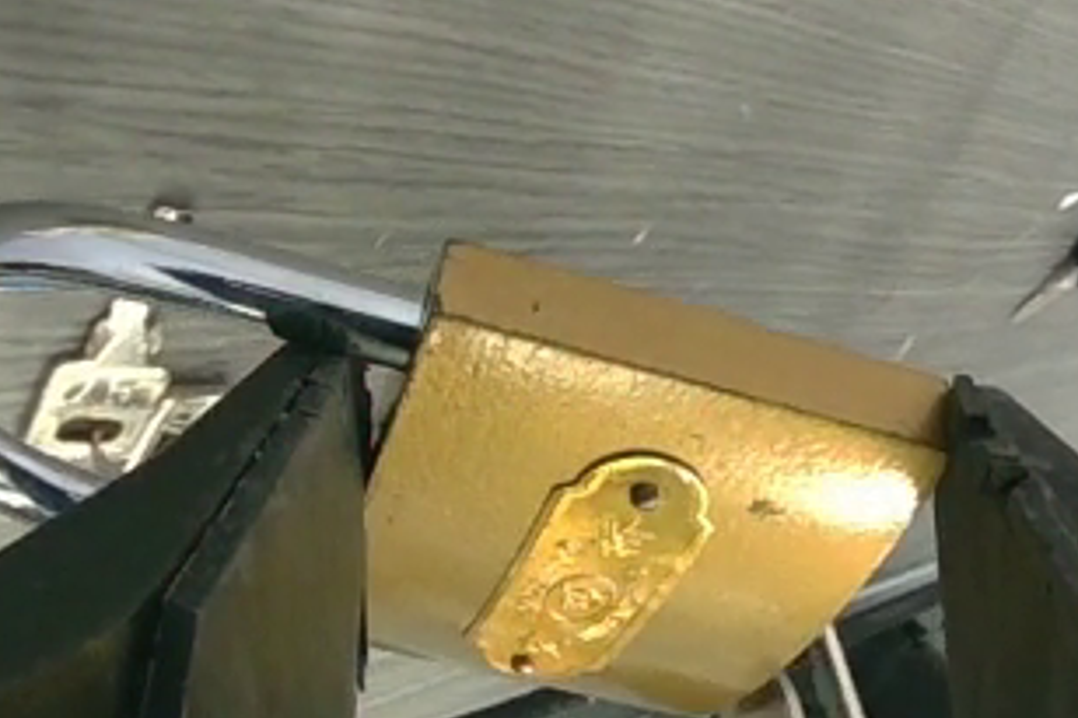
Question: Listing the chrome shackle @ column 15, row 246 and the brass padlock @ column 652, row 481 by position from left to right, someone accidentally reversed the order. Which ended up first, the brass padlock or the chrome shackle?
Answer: The brass padlock

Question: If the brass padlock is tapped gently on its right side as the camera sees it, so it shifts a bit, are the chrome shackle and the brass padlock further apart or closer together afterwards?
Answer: Closer together

